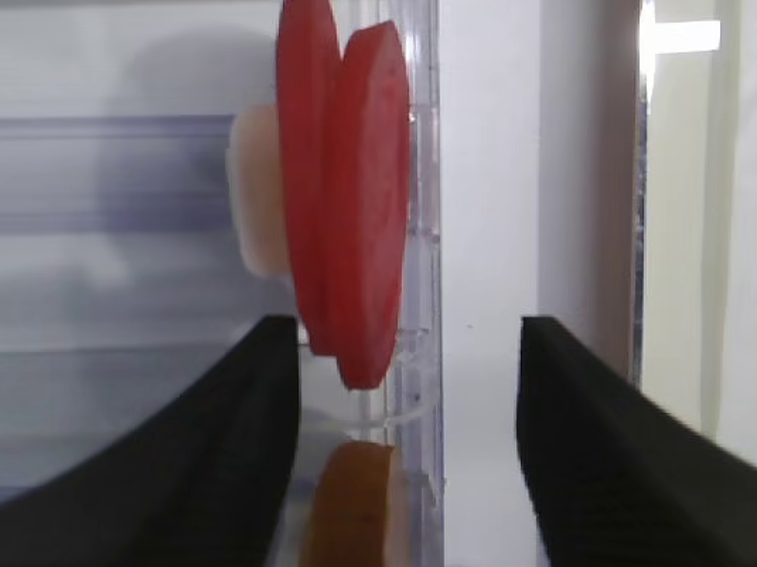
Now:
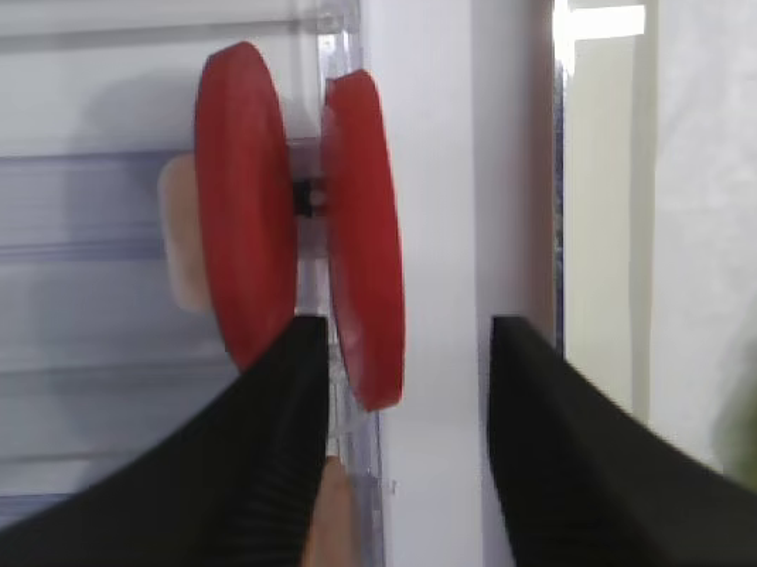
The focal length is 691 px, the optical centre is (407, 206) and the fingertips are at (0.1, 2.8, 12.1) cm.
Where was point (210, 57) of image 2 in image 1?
out of view
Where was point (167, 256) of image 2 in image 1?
[234, 217]
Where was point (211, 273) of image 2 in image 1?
[290, 232]
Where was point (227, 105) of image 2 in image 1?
[313, 44]
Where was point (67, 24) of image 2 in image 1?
out of view
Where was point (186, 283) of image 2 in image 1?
[256, 245]
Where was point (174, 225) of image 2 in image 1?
[245, 181]
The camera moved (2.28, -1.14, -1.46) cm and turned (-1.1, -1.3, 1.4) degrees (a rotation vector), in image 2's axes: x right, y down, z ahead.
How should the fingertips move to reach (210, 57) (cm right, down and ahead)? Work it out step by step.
In image 1: out of view, so can't triangulate
Depth by eye: about 15.9 cm
Right of the camera = (x - centre x) * depth / focal length = (210 - 407) * 15.9 / 691 = -4.5 cm
Down from the camera = (y - centre y) * depth / focal length = (57 - 206) * 15.9 / 691 = -3.4 cm
From the fingertips = (right, down, depth) - fingertips = (-4.5, -3.4, 15.9) - (0.1, 2.8, 12.1) = (-4.6, -6.2, 3.8) cm
Would the fingertips close on that exact spot? no
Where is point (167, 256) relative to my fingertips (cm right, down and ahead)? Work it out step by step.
In image 1: (234, 217)
Lens distortion: small
Without the rotation = (234, 217) rotated by (1.1, 1.3, -1.4) degrees = (251, 208)
Parallax in x = 251 - 167 = 84 px
Pixels from centre = 251 - 407 = -156 px
Depth = (focal length * move right - pixels from centre * move ahead) / parallax = (691 * 2.28 - (-156) * (-1.46)) / 84 = (1575.48 - 227.76) / 84 = 1347.72 / 84 = 16.0 cm
Right of the camera = (x - centre x) * depth / focal length = (167 - 407) * 16.0 / 691 = -5.6 cm
Down from the camera = (y - centre y) * depth / focal length = (256 - 206) * 16.0 / 691 = 1.2 cm
From the fingertips = (right, down, depth) - fingertips = (-5.6, 1.2, 16.0) - (0.1, 2.8, 12.1) = (-5.7, -1.6, 3.9) cm
Would the fingertips close on that exact spot? no
